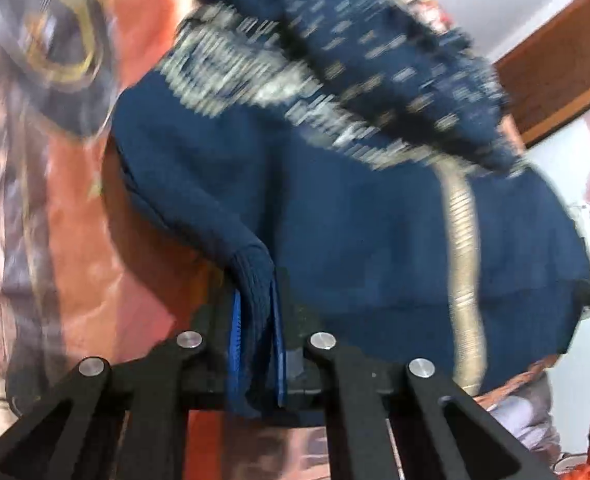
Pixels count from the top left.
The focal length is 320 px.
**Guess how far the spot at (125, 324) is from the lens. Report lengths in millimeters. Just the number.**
164

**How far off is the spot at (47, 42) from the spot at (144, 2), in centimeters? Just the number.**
10.3

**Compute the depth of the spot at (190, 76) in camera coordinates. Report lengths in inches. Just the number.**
8.1

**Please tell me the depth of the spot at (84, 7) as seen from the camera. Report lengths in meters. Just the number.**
0.141

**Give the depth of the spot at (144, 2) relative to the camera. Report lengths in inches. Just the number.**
7.4

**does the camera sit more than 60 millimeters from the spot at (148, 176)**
Yep

